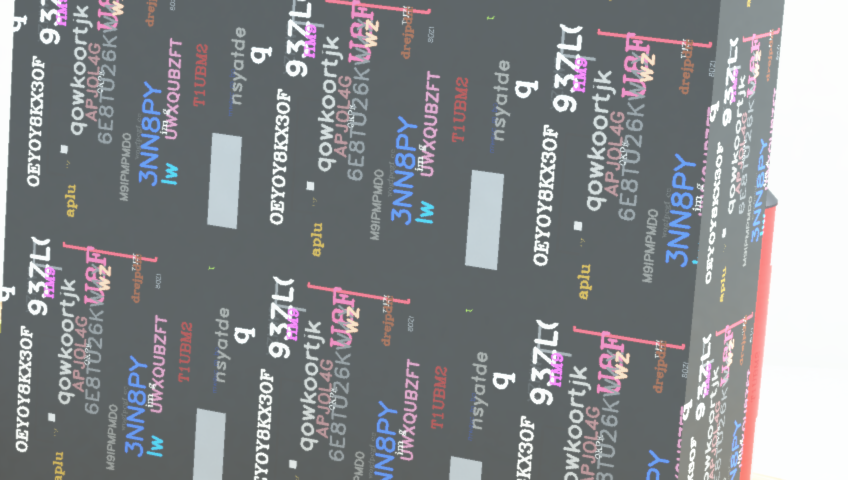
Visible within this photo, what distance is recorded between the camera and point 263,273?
2.588 feet

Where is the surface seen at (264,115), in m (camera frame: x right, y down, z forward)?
(-0.045, -0.035, 0.781)

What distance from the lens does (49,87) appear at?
810 mm

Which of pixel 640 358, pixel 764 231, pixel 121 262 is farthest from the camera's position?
pixel 764 231

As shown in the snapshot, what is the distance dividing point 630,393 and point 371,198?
91 mm

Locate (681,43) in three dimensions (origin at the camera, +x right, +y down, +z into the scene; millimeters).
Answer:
(67, -51, 727)

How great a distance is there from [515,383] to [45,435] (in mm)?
154

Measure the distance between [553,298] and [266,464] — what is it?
0.341ft

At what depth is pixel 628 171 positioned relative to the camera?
2.421ft

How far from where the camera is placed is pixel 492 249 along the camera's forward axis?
2.486 ft

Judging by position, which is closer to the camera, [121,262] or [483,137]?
[483,137]

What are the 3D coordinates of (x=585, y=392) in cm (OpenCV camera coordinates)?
(4.4, 4.1, 75.2)

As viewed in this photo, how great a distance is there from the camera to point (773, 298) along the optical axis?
4044 mm

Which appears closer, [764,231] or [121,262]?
[121,262]

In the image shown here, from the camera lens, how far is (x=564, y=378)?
0.75 m

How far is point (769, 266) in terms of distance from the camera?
38.86 inches

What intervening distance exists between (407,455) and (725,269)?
103mm

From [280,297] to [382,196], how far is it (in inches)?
1.75

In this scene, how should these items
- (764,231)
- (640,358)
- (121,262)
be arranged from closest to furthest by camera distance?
1. (640,358)
2. (121,262)
3. (764,231)

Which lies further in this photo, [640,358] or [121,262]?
[121,262]

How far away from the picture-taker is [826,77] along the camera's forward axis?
156.94 inches

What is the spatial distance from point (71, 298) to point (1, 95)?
3.15 meters

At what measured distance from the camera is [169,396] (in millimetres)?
808
